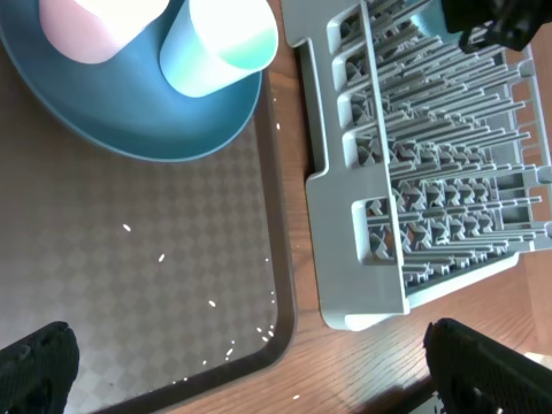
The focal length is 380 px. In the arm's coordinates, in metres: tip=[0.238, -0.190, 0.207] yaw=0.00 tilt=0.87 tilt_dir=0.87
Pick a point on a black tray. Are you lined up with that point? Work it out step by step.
Black tray: pixel (14, 254)
Where the gripper would land if lowered vertically: (63, 293)
Error right in the image ≈ -0.032 m
Error up in the image ≈ 0.026 m
Image right, in the arm's axes = (cos(yaw), sin(yaw)) = (cos(0.00), sin(0.00)) = (1.000, 0.000)
Image up, in the arm's axes = (-sin(yaw), cos(yaw)) = (0.000, 1.000)
Move = error right × image right + error up × image up = -0.032 × (1.000, 0.000) + 0.026 × (0.000, 1.000) = (-0.032, 0.026) m
Goal = tip + move = (0.238, -0.190) + (-0.032, 0.026) = (0.206, -0.164) m
Distance to move = √((-0.032)² + 0.026²) = 0.041 m
Lined up (within 0.02 m)? 0.041 ≥ 0.02, so no
